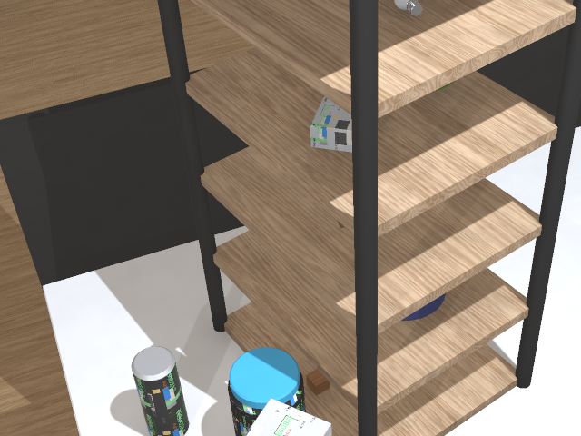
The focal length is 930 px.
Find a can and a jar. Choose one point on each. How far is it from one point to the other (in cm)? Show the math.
Can: at (160, 391), depth ≈ 111.5 cm
Jar: at (263, 383), depth ≈ 106.3 cm
Offset in the image plane ≈ 12.7 cm
Depth offset = 111.5 - 106.3 = 5.2 cm
Distance = √(offset in the image plane² + depth offset²) = √(12.7² + 5.2²) = 13.7 cm
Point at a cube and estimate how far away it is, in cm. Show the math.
Location: (317, 382)
Edges: (309, 373), (324, 391)
Apparent size = √((324 - 309)² + (391 - 373)²) = 23 px
Physical size ≈ 2.9 cm
Distance = focal length × physical size / apparent size = 930 × 2.9 / 23 = 117.3 cm
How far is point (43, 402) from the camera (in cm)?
211.4
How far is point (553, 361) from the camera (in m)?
1.248
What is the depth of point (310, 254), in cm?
102.0
